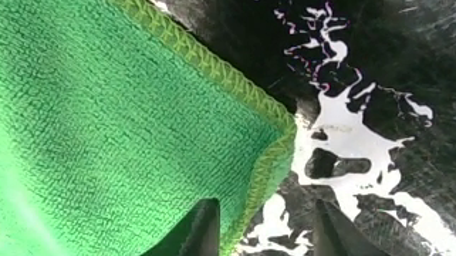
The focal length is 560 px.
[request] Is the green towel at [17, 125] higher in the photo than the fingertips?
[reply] Yes.
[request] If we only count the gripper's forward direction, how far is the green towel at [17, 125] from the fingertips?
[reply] Still 1.6 centimeters.
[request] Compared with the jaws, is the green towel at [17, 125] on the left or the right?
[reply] Left, no doubt.
